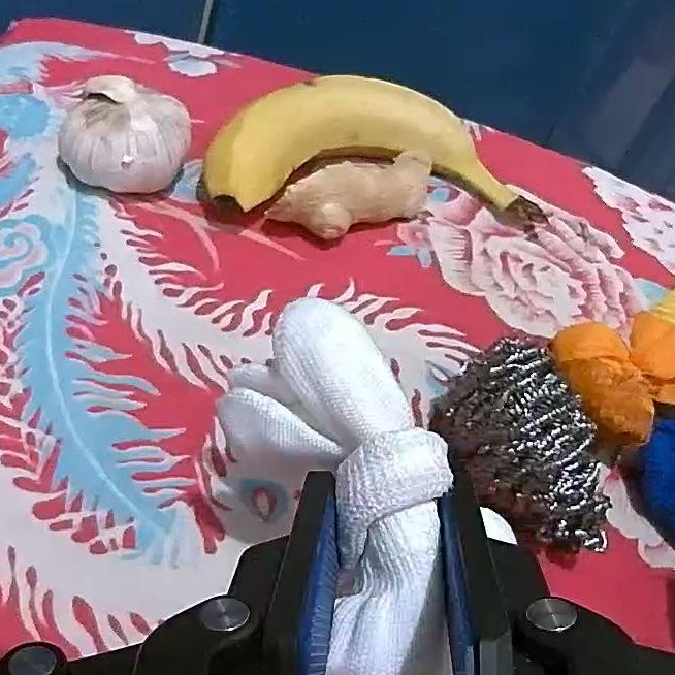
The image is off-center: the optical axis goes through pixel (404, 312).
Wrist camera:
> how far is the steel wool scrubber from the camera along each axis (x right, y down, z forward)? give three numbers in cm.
[3.6, 3.2, 18.3]
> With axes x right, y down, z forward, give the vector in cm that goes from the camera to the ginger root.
[-1.7, -5.4, 25.3]
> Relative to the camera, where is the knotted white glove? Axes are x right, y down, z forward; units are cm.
[-0.8, 2.3, 12.0]
